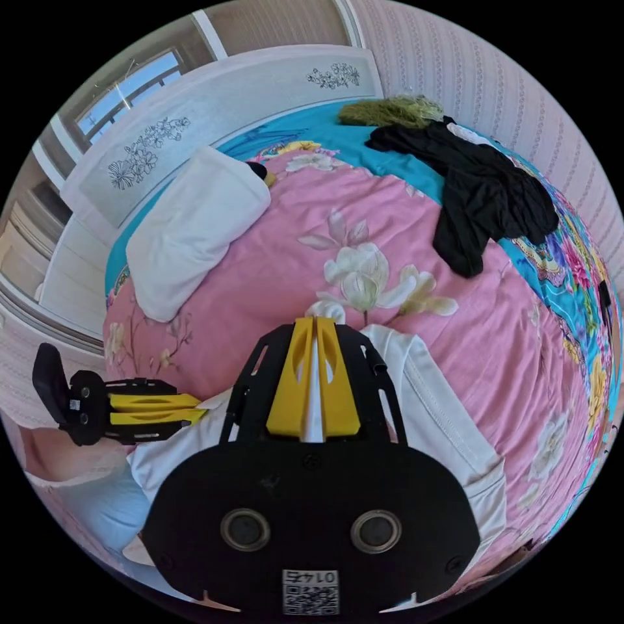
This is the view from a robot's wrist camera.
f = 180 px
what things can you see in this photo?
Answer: there's a bed with floral bedding, a white pillow, some black clothing, a white garment, a headboard, a window and two grippers.
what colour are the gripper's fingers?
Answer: the gripper's fingers are yellow.
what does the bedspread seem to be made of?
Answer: it seems to be made of soft fabric.
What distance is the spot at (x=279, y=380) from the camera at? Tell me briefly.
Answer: Measured from the camera, the spot at (x=279, y=380) is 3.0 inches away.
